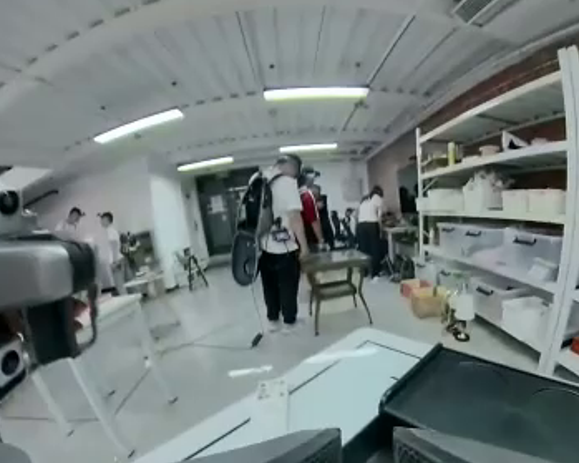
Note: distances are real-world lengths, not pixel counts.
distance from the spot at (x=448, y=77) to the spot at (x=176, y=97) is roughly 372 cm
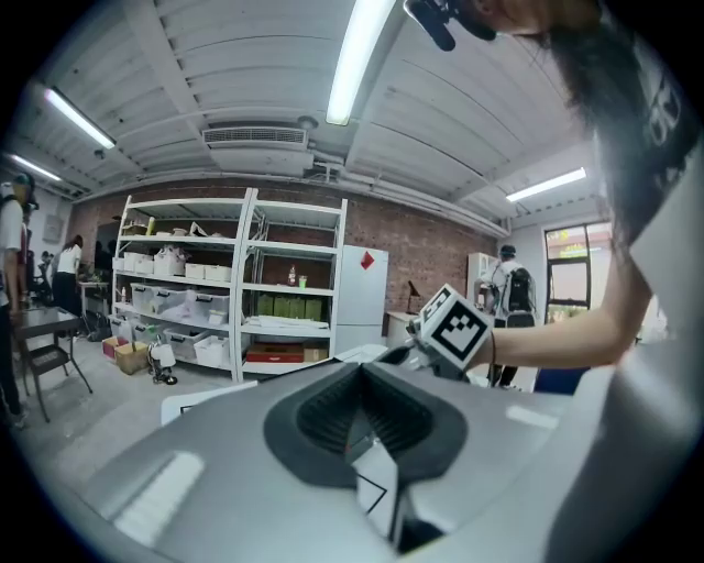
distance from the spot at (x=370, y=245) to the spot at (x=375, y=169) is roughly 123 cm
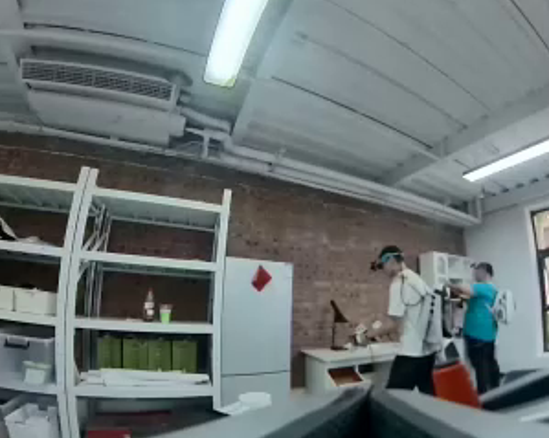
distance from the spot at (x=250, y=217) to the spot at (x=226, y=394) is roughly 170 cm
